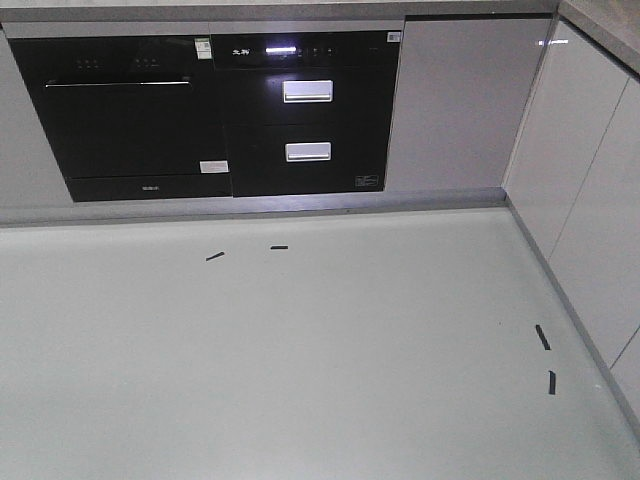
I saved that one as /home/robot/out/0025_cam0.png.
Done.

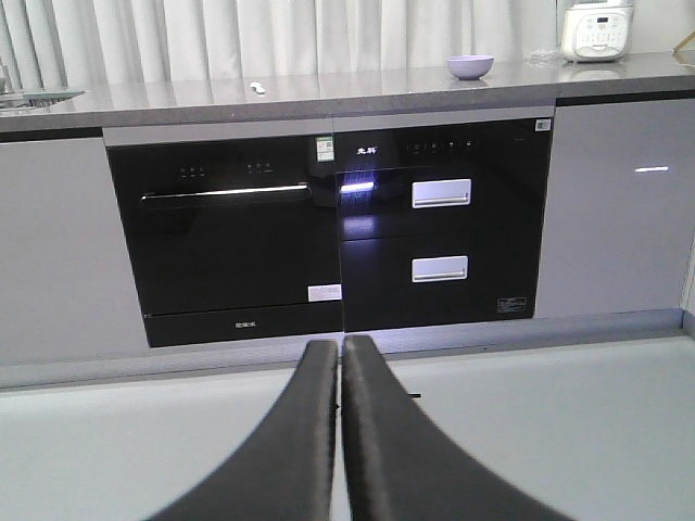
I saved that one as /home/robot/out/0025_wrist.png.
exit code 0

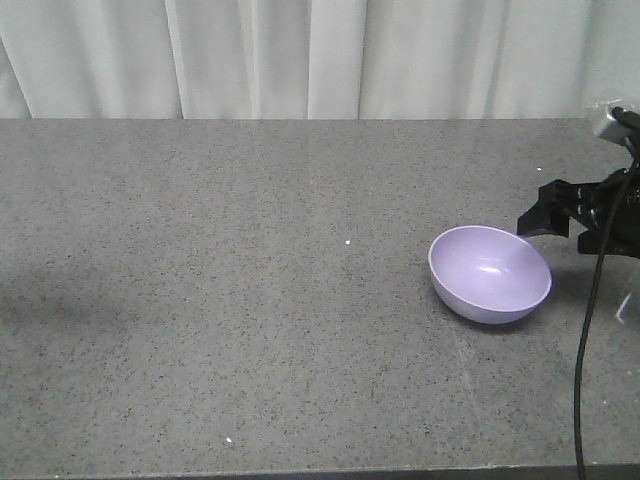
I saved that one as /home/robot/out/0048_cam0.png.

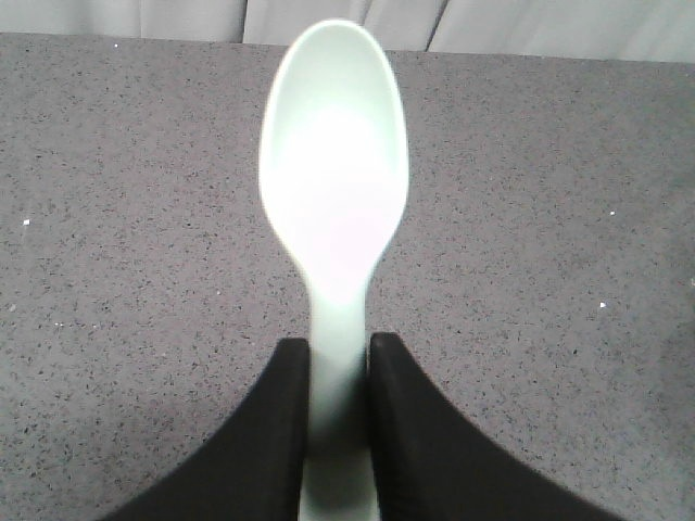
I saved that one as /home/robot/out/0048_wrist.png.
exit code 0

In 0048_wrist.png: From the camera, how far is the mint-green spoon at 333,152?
0.5 ft
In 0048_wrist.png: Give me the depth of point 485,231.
1.7 ft
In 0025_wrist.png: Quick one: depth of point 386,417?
0.3 ft
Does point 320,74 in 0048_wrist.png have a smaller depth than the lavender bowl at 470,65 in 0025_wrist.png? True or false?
true
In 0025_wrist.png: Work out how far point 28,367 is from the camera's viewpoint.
5.3 ft
